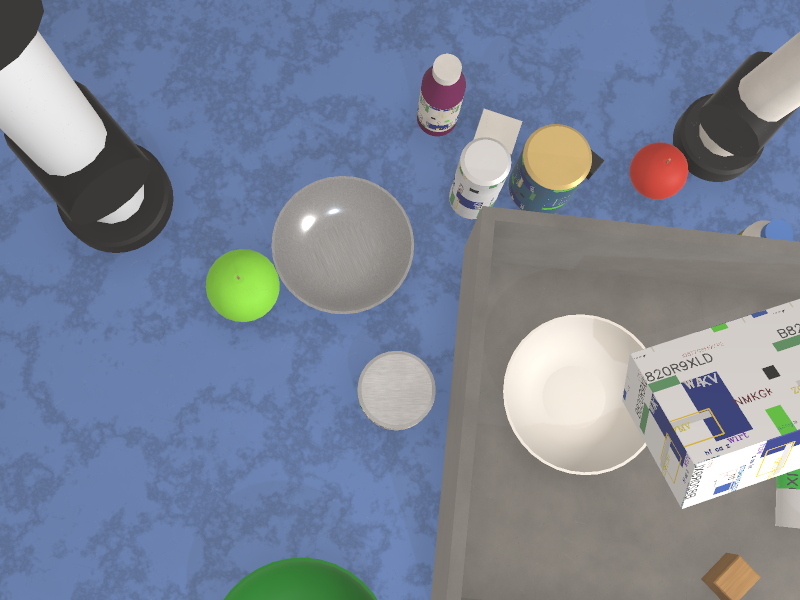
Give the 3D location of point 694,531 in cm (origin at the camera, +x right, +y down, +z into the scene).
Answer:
(32.4, 25.4, 106.0)

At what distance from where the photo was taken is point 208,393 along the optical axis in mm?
1070

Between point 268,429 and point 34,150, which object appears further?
point 268,429

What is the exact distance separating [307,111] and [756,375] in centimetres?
58.0

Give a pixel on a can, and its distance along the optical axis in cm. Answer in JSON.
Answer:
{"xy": [550, 169], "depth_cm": 102.0}

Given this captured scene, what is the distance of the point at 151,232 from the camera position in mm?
1075

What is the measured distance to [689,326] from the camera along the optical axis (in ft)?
3.62

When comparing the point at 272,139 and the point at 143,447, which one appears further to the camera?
the point at 272,139

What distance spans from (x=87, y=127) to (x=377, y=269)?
1.214 feet

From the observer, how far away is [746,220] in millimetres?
1134

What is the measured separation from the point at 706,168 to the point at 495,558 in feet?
1.65

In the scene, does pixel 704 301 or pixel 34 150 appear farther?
pixel 704 301

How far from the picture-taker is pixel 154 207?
107.1 centimetres

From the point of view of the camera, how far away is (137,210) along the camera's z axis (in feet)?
3.51

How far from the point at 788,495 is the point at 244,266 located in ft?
2.06

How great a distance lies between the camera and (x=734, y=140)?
3.391 ft

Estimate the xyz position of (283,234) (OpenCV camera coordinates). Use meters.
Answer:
(-0.130, -0.073, 1.075)

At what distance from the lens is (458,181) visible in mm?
1031
